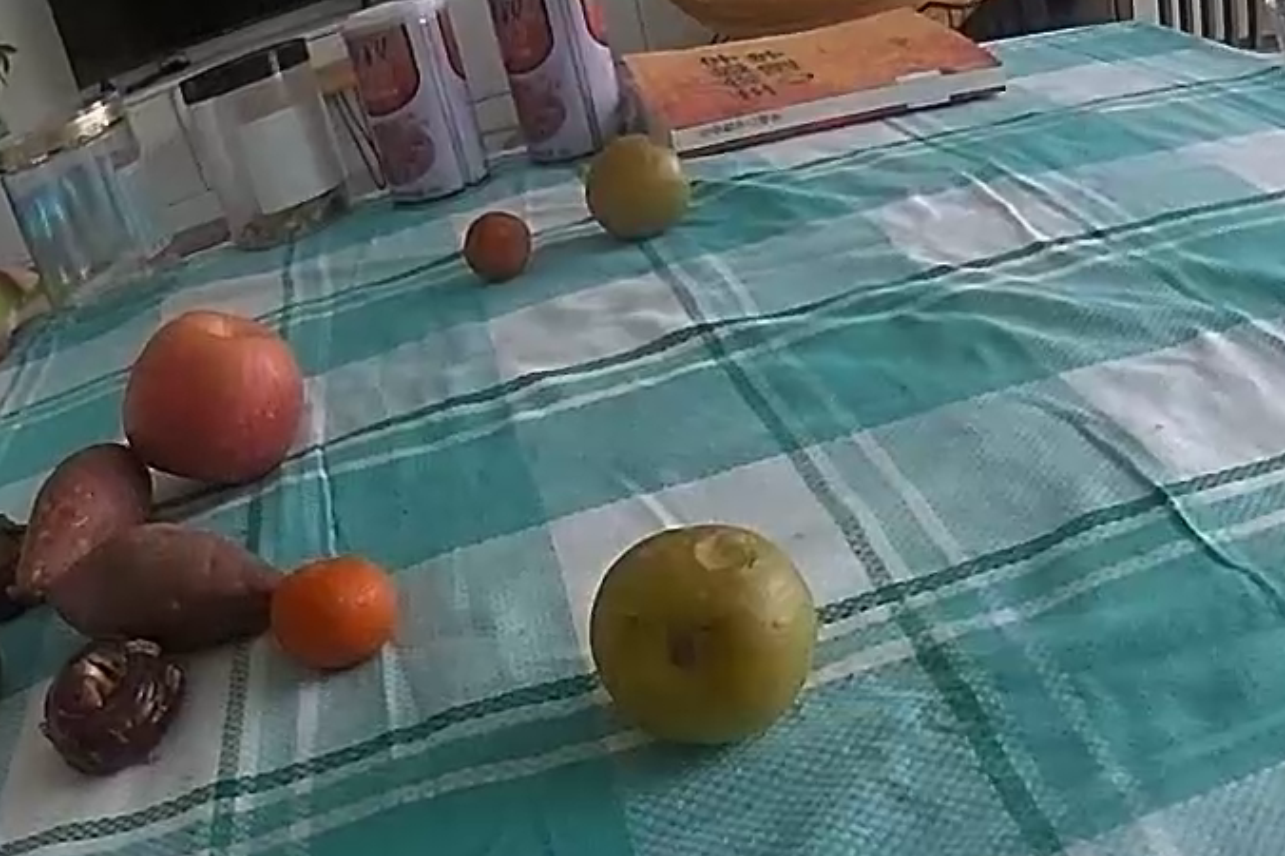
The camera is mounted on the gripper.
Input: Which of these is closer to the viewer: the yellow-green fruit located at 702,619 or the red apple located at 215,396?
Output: The yellow-green fruit
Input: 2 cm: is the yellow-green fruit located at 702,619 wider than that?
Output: Yes
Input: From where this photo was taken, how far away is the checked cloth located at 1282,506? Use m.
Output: Approximately 0.283 m
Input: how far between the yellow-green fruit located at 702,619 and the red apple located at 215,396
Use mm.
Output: Approximately 229 mm
